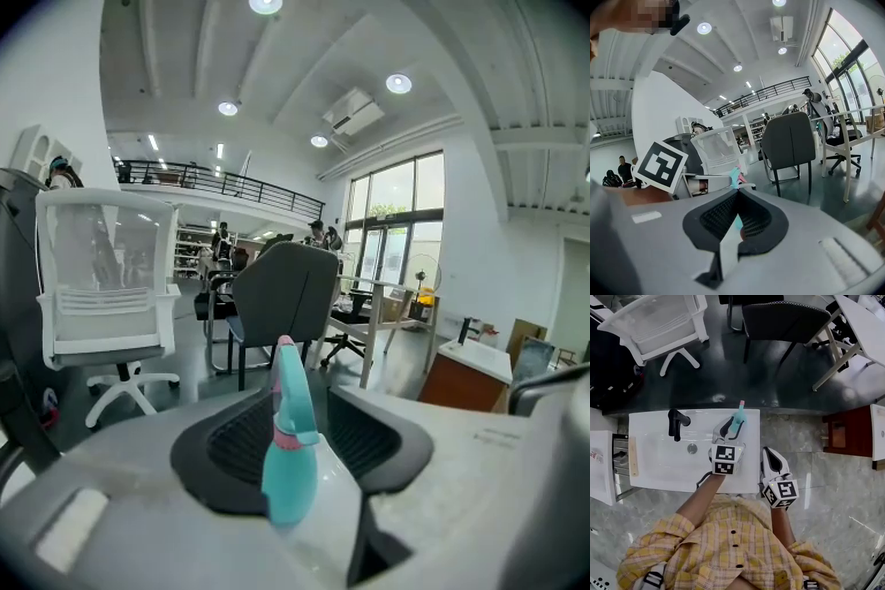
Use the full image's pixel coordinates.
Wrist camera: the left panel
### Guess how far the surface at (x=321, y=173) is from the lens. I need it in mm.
5421 mm.

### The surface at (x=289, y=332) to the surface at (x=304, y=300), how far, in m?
0.146 m.

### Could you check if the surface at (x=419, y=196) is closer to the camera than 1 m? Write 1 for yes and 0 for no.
0

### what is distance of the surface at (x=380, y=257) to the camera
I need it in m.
4.237 m.

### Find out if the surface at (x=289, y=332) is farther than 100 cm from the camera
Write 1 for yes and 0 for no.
0

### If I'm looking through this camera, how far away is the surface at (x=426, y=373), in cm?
129.6 cm.

